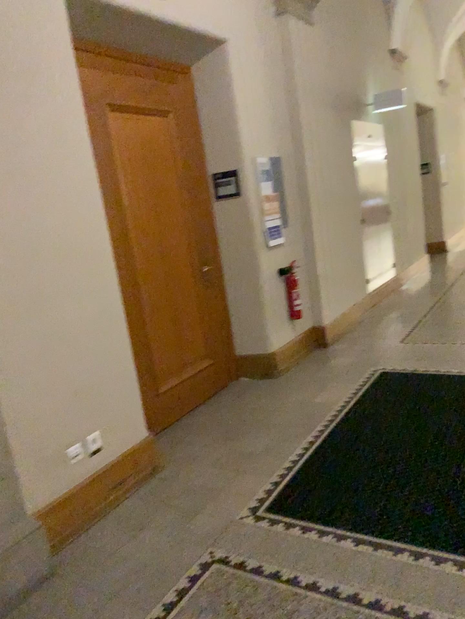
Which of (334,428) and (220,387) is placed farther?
(220,387)

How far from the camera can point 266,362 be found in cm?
434

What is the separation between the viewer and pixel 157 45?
3.52m

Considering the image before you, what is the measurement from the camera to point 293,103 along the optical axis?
4957 mm

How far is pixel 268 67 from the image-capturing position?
457 centimetres

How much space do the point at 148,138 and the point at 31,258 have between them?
1577mm

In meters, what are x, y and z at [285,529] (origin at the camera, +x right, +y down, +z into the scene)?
(0.24, 1.02, 2.30)

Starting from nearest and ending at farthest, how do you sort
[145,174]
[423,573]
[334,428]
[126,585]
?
[423,573] → [126,585] → [334,428] → [145,174]

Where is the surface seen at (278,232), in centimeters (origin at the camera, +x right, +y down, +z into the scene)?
(42, -63, 460)

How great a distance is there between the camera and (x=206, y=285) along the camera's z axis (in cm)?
417

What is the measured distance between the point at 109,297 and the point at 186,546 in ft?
4.36

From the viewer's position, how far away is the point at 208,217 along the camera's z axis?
13.8ft

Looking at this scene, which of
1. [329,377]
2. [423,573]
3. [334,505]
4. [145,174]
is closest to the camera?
[423,573]

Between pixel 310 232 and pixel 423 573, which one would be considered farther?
pixel 310 232

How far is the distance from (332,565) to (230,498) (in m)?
0.71

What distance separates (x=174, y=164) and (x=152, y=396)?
1.73 meters

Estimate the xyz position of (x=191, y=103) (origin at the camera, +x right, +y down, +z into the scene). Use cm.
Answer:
(-32, -157, 405)

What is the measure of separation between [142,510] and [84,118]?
88.9 inches

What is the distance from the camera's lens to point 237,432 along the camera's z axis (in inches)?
133

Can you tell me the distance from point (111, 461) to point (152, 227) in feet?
5.39

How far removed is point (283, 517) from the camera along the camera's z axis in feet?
7.82

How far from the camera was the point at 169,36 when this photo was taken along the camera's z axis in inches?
136
